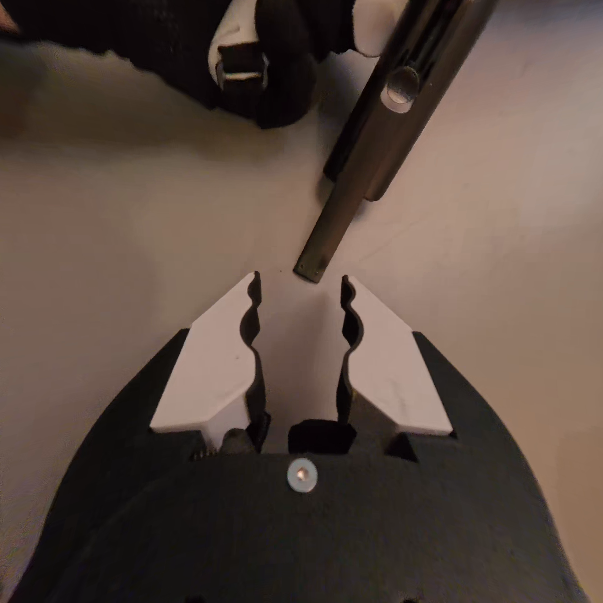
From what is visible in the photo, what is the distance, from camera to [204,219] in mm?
166

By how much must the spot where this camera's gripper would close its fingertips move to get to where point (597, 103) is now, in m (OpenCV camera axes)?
(0.264, -0.163, 0.074)

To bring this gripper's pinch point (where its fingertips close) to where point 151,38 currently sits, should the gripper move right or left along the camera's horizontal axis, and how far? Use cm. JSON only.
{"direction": "left", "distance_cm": 7.0}

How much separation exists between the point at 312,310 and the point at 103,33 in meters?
0.167

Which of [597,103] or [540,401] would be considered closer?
[540,401]

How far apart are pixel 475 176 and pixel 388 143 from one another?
101 millimetres

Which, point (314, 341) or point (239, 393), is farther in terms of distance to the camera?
point (314, 341)

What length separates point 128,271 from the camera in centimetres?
15.5

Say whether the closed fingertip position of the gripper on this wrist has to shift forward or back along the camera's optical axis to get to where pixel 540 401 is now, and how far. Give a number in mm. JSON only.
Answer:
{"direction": "forward", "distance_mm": 29}

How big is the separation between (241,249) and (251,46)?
0.338 ft

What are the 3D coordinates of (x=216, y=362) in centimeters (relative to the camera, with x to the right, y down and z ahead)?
(-2.6, 1.9, 7.9)

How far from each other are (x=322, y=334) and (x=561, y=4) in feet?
1.255

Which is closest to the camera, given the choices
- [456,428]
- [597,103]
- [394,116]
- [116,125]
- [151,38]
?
[456,428]

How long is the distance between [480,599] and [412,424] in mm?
29

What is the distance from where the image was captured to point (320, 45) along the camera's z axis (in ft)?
0.469

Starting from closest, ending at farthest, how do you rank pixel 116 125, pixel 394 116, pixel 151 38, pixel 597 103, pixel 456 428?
pixel 456 428 < pixel 151 38 < pixel 394 116 < pixel 116 125 < pixel 597 103

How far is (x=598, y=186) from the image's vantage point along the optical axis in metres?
0.214

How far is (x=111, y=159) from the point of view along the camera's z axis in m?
0.163

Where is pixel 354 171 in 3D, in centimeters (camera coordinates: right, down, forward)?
(3.2, -7.9, 15.4)

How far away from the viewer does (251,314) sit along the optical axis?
0.101 m

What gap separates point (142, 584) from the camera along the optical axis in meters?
0.037

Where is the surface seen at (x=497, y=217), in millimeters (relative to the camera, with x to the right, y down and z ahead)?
(153, -65, 197)

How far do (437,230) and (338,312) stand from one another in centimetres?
9.9

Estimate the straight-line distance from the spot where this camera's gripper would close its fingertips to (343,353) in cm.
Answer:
5.8

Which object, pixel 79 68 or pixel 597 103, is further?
pixel 597 103

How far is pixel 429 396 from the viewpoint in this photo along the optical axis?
69 millimetres

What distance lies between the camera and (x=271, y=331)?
16.2 cm
